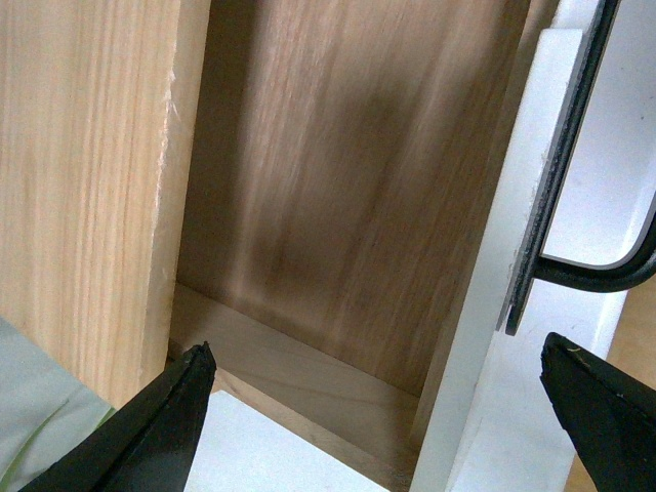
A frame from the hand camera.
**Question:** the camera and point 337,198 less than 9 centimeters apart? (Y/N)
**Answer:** N

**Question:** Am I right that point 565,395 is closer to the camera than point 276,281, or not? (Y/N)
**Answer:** Y

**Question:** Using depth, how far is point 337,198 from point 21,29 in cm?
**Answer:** 16.6

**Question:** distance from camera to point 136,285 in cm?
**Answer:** 15.2

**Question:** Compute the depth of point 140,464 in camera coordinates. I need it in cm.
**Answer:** 6.9

